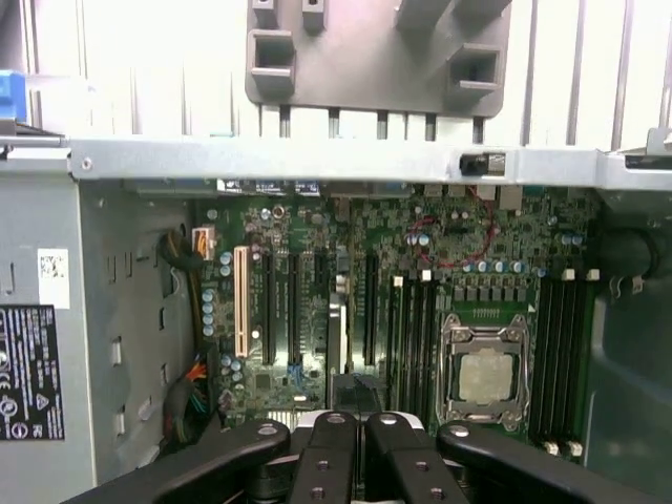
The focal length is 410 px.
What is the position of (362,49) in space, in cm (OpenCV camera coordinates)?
(2.2, -16.4, 32.6)

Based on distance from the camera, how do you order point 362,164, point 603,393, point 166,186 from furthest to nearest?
point 603,393 > point 166,186 > point 362,164

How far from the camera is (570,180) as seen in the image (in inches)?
6.98

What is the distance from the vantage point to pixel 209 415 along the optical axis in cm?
31.2

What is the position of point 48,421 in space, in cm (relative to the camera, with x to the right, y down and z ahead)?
(-13.1, 7.6, 18.7)

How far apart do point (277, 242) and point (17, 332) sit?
0.180 m

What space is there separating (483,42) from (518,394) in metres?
0.289

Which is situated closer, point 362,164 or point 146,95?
point 362,164

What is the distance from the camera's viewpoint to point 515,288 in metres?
0.335

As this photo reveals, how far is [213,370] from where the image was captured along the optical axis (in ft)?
1.056

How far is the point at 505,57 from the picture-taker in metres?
0.329

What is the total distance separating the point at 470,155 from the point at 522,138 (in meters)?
0.202

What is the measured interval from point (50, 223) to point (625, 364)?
14.86 inches

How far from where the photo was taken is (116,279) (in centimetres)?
21.0

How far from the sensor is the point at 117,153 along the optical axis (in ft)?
0.556

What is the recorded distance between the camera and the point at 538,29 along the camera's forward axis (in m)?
0.335

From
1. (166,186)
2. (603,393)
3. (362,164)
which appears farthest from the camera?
(603,393)

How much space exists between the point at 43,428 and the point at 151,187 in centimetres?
12.4

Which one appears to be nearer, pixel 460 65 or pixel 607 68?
pixel 460 65

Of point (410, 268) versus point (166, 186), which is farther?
point (410, 268)

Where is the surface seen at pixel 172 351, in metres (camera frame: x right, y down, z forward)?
(-0.114, 0.066, 0.290)

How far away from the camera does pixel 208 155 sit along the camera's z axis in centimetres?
17.1

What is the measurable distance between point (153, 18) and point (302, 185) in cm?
22.8
